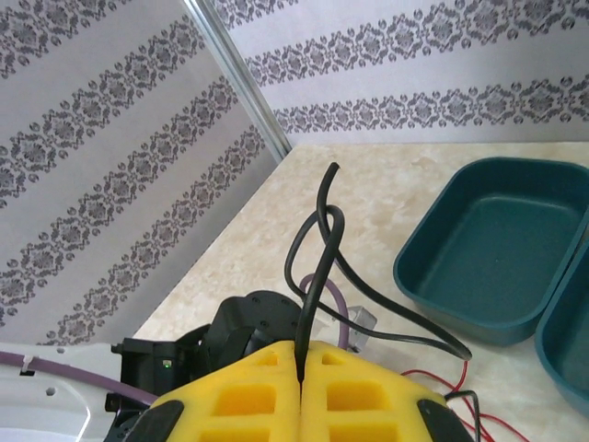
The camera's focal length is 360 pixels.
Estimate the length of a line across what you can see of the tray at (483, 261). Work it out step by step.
Actual size: about 17.0 cm
Edge pixels: (432, 204), (564, 271)
Size in the image = sqrt((564 - 432)^2 + (271 - 204)^2) = 148 px
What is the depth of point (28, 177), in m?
0.579
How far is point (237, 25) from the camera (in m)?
0.734
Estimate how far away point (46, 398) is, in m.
0.229
